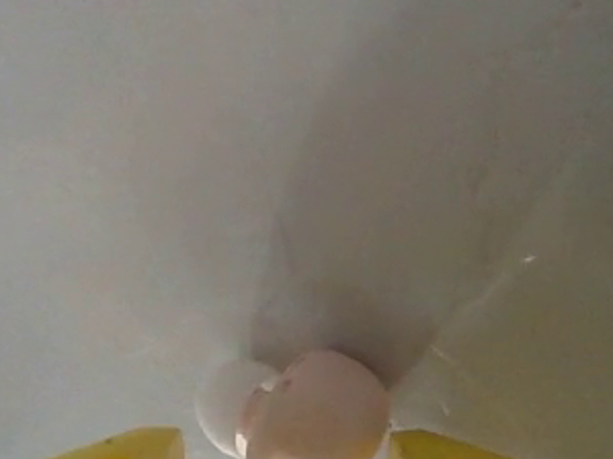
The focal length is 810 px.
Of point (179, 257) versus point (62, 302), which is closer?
point (179, 257)

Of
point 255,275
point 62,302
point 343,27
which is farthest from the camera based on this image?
point 62,302

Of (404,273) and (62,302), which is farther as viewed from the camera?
(62,302)

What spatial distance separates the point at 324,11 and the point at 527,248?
29 millimetres

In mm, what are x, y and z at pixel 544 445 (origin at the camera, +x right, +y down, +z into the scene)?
(26, 23, 90)

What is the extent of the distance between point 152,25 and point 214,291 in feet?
0.118

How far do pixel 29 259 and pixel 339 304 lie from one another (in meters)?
0.054

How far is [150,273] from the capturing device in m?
0.108

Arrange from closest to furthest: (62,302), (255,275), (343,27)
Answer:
(343,27)
(255,275)
(62,302)

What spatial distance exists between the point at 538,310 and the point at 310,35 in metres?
0.035

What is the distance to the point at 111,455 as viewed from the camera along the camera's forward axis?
0.083 m

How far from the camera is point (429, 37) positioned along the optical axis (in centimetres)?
6.9

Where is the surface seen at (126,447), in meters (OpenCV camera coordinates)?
(-0.019, 0.023, 0.084)

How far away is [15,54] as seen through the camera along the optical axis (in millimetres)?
97

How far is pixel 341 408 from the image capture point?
0.090 m

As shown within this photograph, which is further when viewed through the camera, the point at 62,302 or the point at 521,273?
the point at 62,302

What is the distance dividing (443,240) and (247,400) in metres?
0.037

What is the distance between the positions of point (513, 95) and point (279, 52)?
2.3cm

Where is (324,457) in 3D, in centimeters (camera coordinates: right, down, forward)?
(0.2, 2.4, 8.8)

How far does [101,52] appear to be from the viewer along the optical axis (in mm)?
89

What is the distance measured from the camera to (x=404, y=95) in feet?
0.241

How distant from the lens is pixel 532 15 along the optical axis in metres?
0.064

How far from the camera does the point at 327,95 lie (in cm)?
7.8
